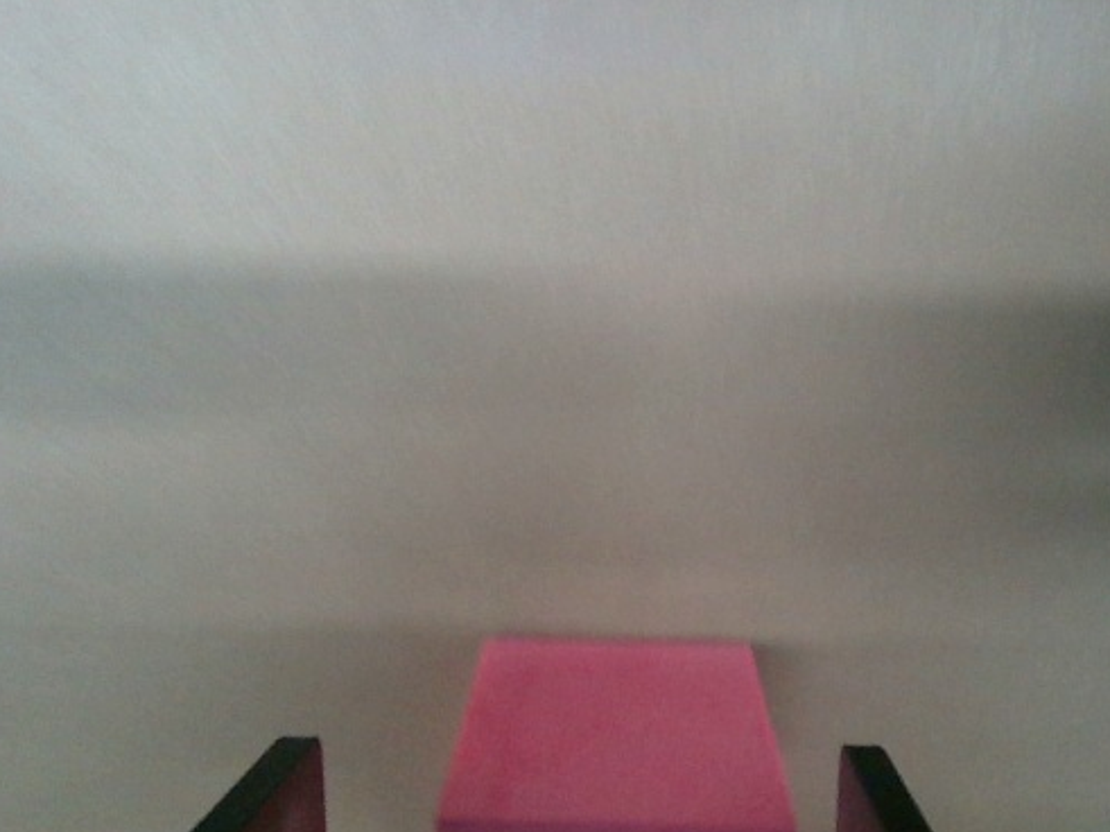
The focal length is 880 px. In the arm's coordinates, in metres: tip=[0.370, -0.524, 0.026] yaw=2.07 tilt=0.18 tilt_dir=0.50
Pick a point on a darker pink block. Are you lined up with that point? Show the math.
Darker pink block: pixel (611, 815)
Going straight down, the gripper lands at: (582, 790)
Offset right in the picture ~ 0.006 m
Offset up in the picture ~ 0.009 m (measured parallel to the ground, though from here the point appears below the landing spot)
Picture right, in the arm's axes = (cos(yaw), sin(yaw)) = (cos(2.07), sin(2.07)) = (-0.479, 0.878)
Picture up, in the arm's axes = (-sin(yaw), cos(yaw)) = (-0.878, -0.479)
Move = offset right * picture right + offset up * picture up = 0.006 * (-0.479, 0.878) + 0.009 * (-0.878, -0.479) = (-0.011, 0.001) m
New position = tip + move = (0.370, -0.524) + (-0.011, 0.001) = (0.359, -0.523) m
Length of the move = sqrt((-0.011)**2 + 0.001**2) = 0.011 m
Lined up (within 0.02 m)? 0.011 < 0.02, so yes
